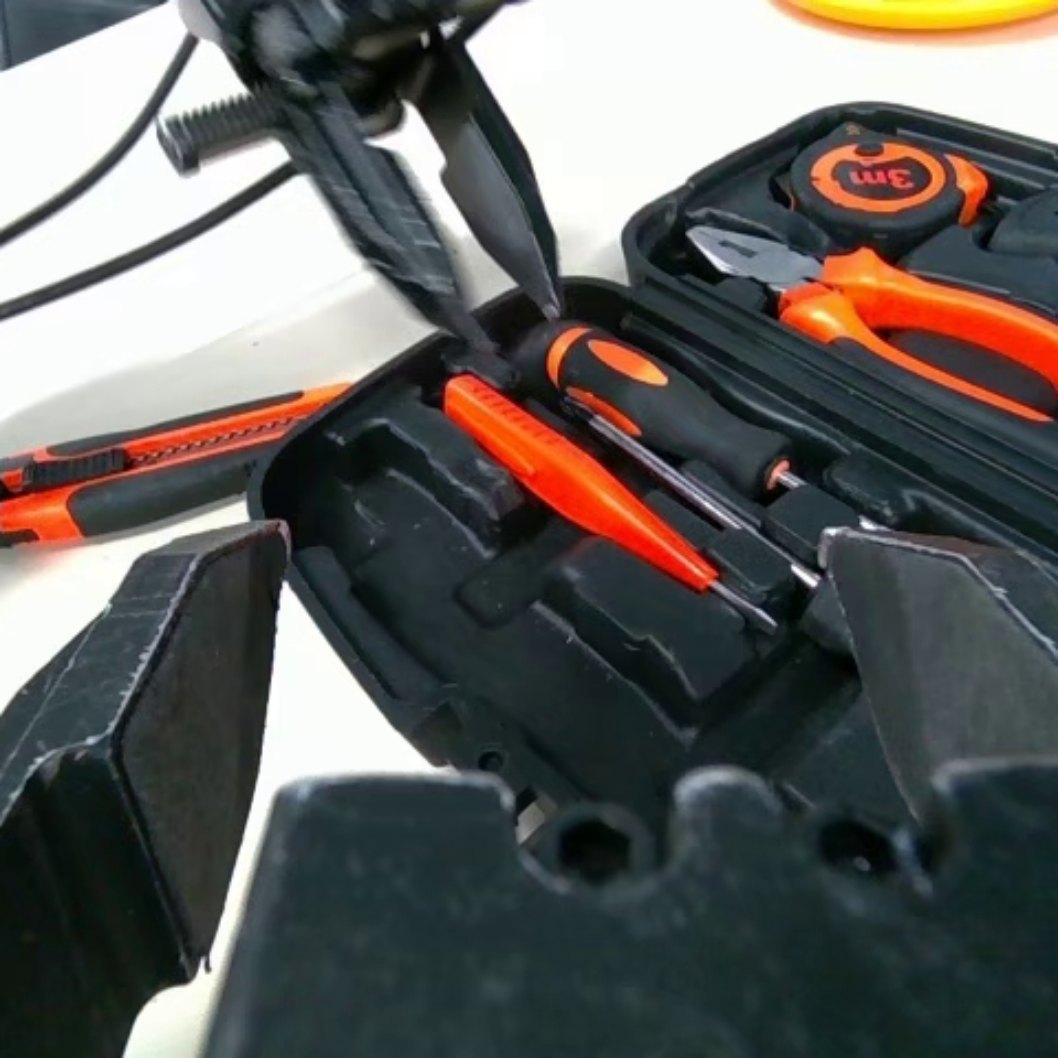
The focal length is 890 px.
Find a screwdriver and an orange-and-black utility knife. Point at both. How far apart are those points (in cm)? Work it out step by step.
Screwdriver: at (536, 452), depth ≈ 23.9 cm
Orange-and-black utility knife: at (115, 483), depth ≈ 27.1 cm
Gap across the image ≈ 12.8 cm
Depth gap = 27.1 − 23.9 = 3.2 cm
Distance = √(gap across the image² + depth gap²) = √(12.8² + 3.2²) = 13.2 cm
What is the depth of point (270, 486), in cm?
24.4
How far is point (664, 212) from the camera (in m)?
0.300
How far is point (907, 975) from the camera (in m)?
0.042
